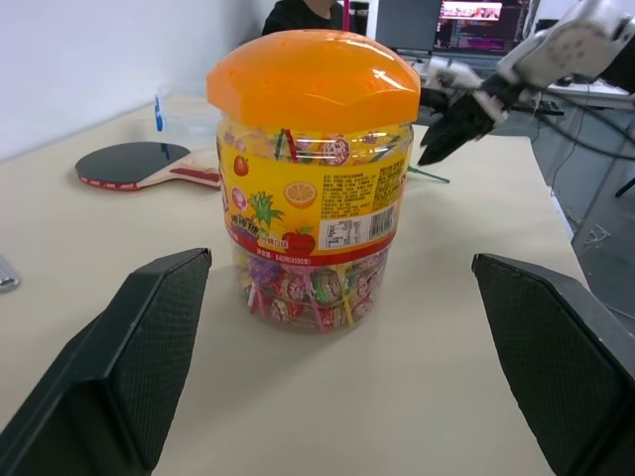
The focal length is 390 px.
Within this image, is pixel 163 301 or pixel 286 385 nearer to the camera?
pixel 163 301

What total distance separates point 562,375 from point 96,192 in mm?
510

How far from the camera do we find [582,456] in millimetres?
62

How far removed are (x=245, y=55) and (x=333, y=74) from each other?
0.057 meters

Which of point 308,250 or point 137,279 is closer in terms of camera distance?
point 137,279

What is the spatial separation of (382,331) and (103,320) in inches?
10.18

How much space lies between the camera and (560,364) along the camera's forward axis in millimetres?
67

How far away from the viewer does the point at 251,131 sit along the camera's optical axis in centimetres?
22.5

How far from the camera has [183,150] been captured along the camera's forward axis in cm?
56.1

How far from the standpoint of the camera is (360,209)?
239mm

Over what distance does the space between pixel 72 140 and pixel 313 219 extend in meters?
0.582

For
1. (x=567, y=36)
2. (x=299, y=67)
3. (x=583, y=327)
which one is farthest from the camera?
(x=567, y=36)

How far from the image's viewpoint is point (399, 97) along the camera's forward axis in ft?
0.691

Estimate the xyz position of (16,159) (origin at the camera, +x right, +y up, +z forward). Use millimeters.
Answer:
(-430, 114, 549)

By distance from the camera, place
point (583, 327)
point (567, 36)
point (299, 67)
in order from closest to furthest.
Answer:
1. point (583, 327)
2. point (299, 67)
3. point (567, 36)

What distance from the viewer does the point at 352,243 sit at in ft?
0.825

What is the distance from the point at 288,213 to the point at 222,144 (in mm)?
60

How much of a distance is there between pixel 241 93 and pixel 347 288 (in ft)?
0.476

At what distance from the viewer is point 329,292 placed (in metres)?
0.276

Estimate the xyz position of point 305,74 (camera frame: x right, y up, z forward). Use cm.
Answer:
(-0.7, 8.9, 21.0)

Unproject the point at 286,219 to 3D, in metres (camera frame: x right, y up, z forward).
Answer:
(-0.019, 0.012, 0.238)

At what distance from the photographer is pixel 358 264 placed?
266 millimetres

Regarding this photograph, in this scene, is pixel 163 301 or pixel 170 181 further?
pixel 170 181
